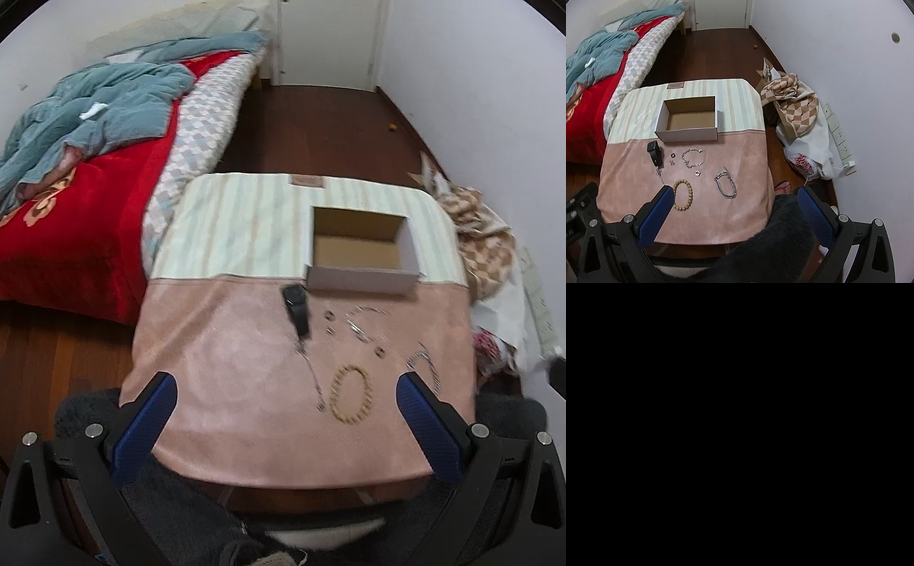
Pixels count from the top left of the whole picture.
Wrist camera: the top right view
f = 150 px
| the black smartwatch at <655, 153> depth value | 36.6 centimeters |
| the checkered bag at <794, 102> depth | 86.7 centimeters |
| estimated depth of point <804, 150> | 77.7 centimeters |
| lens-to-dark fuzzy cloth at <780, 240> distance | 25.0 centimeters |
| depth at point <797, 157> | 78.9 centimeters |
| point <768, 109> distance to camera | 95.7 centimeters |
